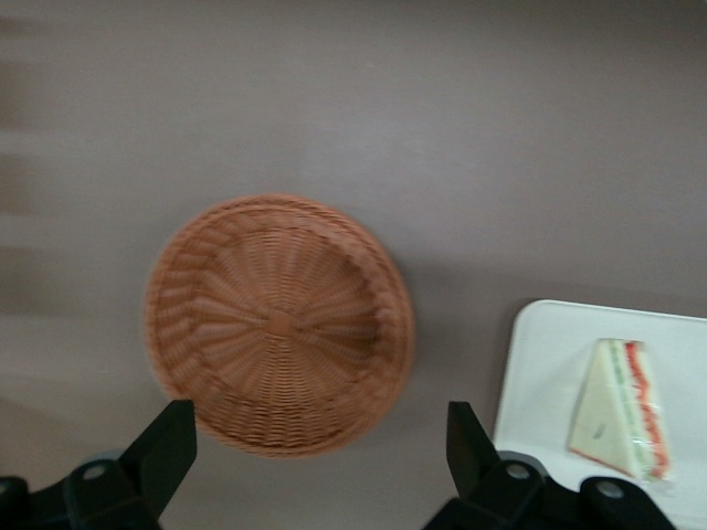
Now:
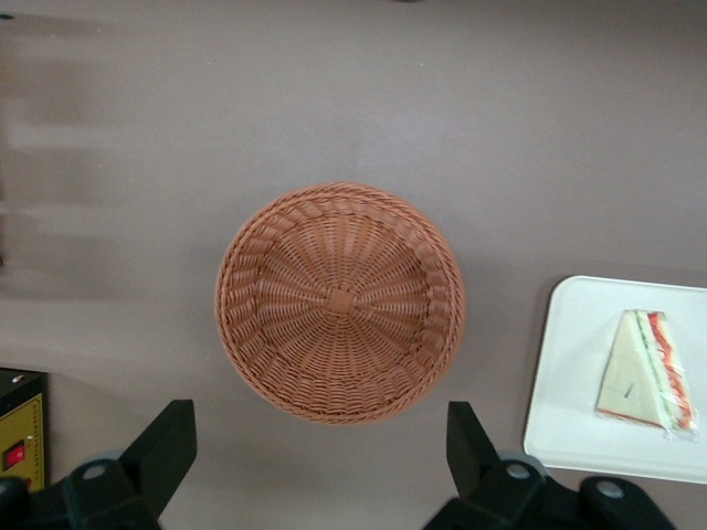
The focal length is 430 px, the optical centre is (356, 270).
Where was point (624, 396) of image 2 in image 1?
[595, 438]
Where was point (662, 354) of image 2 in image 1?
[637, 391]
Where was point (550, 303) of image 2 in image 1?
[515, 329]
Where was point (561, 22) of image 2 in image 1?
[523, 20]
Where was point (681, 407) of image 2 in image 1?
[655, 455]
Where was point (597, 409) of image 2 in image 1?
[567, 448]
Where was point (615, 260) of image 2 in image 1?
[588, 282]
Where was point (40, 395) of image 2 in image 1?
out of view
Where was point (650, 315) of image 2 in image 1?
[627, 345]
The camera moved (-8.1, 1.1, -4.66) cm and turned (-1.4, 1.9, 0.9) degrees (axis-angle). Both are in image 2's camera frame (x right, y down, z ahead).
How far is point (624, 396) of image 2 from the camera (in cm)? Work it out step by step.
In image 1: (595, 438)
Lens distortion: small
Corrected for the turn = (595, 438) rotated by (1.4, -1.9, -0.9) degrees = (577, 420)
Disparity in x = 577 − 624 = -47 px
Pixels from centre = 577 − 356 = 221 px
Depth = (focal length × move right − pixels from centre × move ahead) / disparity = (430 × (-8.1) − 221 × (-4.66)) / (-47) = (-3483 − (-1029.86)) / (-47) = -2453.14 / (-47) = 52.2 cm
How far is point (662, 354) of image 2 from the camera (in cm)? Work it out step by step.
In image 1: (637, 391)
Lens distortion: small
Corrected for the turn = (637, 391) rotated by (1.4, -1.9, -0.9) degrees = (617, 373)
Disparity in x = 617 − 662 = -45 px
Pixels from centre = 617 − 356 = 261 px
Depth = (focal length × move right − pixels from centre × move ahead) / disparity = (430 × (-8.1) − 261 × (-4.66)) / (-45) = (-3483 − (-1216.26)) / (-45) = -2266.74 / (-45) = 50.4 cm
